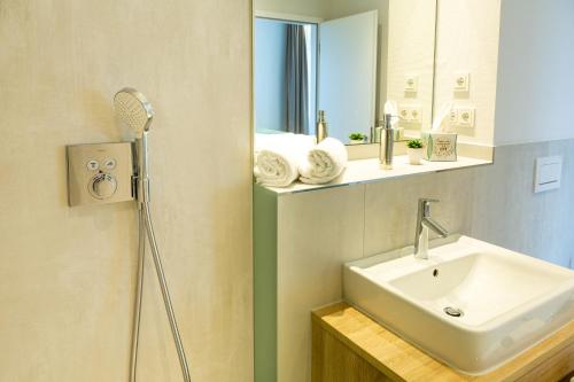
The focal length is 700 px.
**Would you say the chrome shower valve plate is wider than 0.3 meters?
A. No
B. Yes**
A. No

